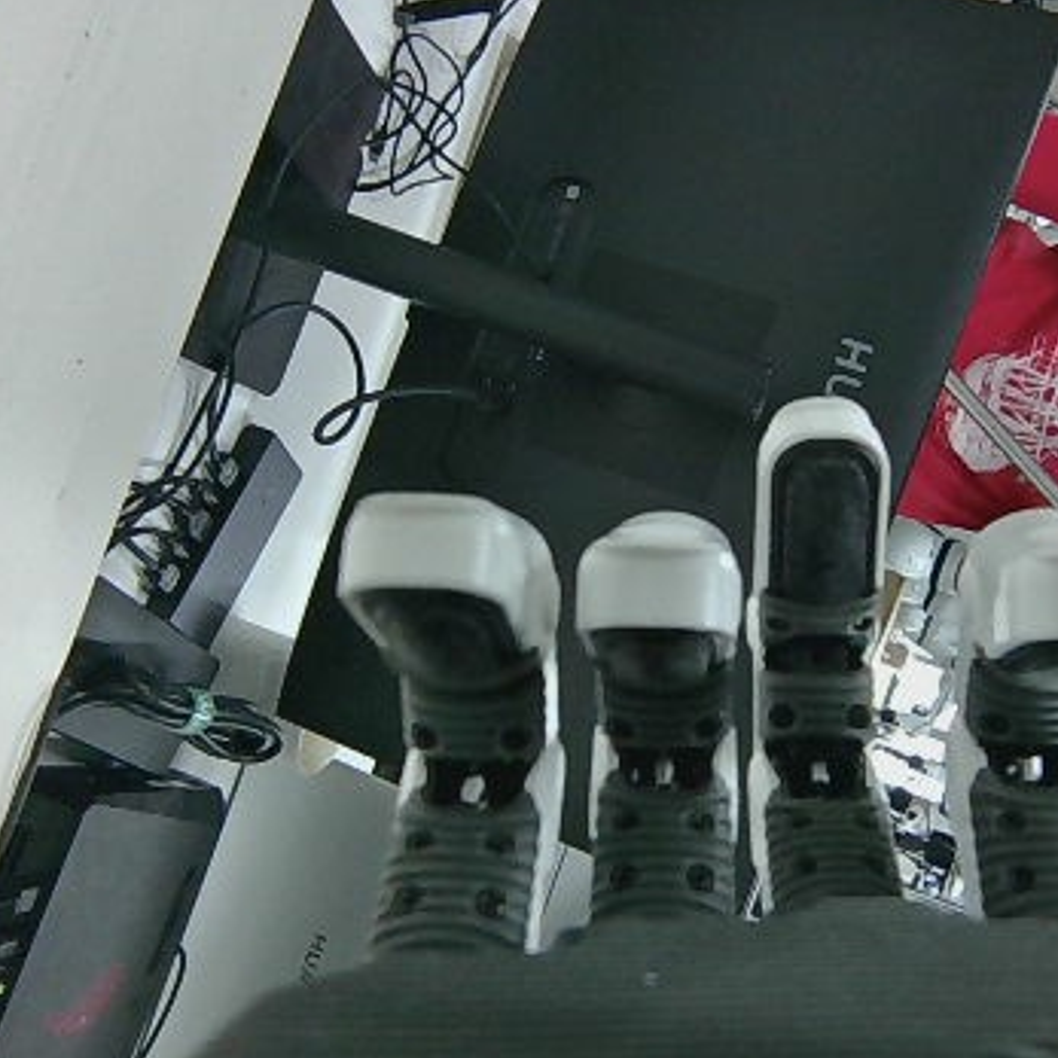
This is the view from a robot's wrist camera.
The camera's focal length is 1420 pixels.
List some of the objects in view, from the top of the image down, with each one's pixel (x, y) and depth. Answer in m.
1. black cable: [333, 425], 1.013 m
2. black power strip: [218, 541], 0.895 m
3. black cable: [224, 727], 0.836 m

